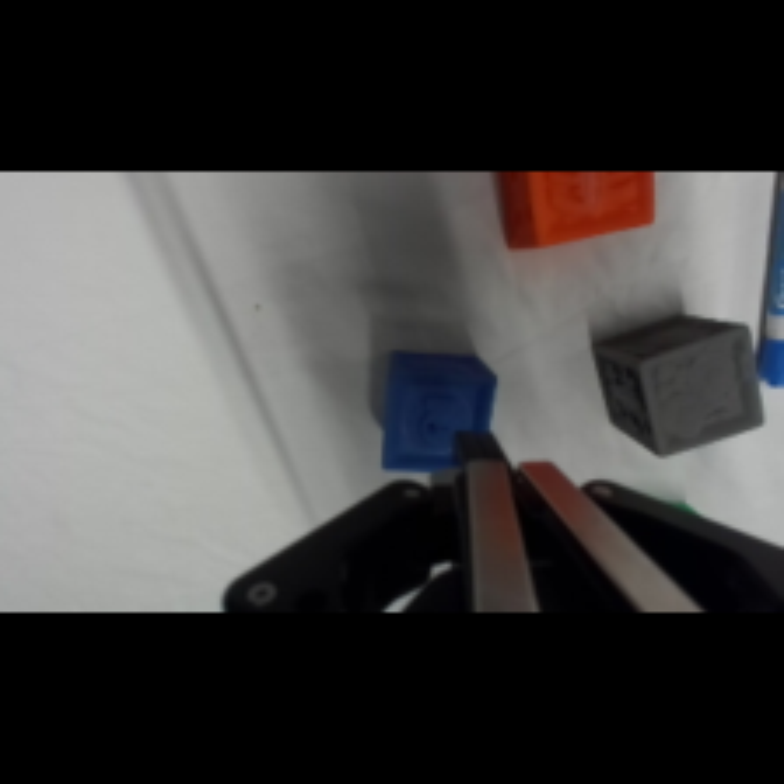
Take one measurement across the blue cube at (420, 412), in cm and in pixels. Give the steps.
True size ≈ 5.6 cm
Endpoints: (383, 410), (491, 416)
Apparent size = sqrt((491 - 383)^2 + (416 - 410)^2) = 108 px
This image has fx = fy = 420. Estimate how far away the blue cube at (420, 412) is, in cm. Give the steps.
Distance = focal length * true size / apparent size = 420 * 5.6 / 108 = 21.8 cm
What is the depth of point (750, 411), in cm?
21.7
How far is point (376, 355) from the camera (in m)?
0.259
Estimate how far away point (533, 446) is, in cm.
27.5
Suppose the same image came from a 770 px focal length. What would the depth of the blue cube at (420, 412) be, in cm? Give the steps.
Distance = focal length * true size / apparent size = 770 * 5.6 / 108 = 39.9 cm
